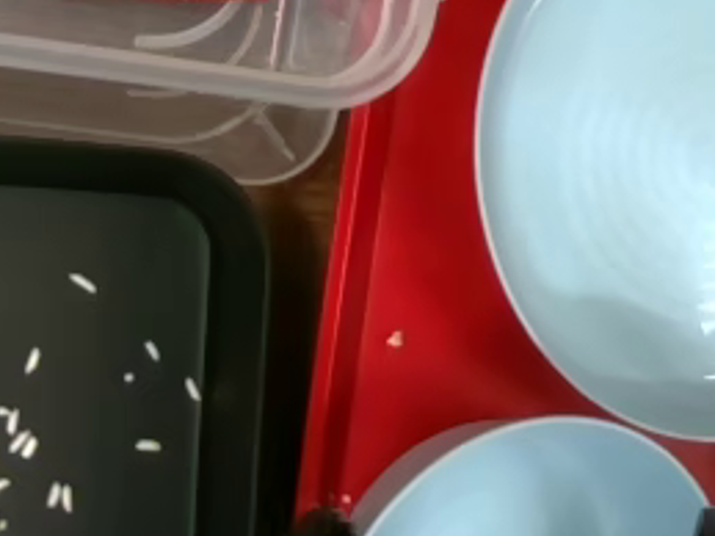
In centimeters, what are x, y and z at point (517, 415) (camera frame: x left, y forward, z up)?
(-5.0, 27.8, -4.6)

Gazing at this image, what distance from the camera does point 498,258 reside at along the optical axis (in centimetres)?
26.1

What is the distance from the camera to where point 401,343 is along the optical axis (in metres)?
0.268

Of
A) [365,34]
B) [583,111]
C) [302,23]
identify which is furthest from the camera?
[583,111]

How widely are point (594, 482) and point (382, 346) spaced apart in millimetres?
82

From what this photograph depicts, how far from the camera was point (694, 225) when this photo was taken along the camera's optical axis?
0.945ft

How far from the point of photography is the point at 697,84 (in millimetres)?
285

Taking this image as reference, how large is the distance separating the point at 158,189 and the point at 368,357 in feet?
0.246

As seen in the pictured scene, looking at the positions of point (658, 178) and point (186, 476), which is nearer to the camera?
point (186, 476)

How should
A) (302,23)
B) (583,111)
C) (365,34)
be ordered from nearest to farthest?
(365,34) → (302,23) → (583,111)

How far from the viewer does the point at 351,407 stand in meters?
0.265

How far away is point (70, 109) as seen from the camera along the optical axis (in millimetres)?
242

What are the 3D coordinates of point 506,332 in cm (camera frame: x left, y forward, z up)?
(-4.7, 27.6, -2.0)

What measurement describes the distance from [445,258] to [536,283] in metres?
0.031

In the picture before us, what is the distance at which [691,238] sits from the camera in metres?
0.288

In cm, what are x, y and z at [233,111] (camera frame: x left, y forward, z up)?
(3.2, 25.1, 4.2)

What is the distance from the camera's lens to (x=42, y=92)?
0.240m

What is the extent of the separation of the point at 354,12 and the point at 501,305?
0.318 feet

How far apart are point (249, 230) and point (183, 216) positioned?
0.121 ft

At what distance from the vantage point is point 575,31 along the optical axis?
273 millimetres

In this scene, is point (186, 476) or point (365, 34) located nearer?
point (365, 34)

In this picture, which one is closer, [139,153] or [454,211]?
[139,153]
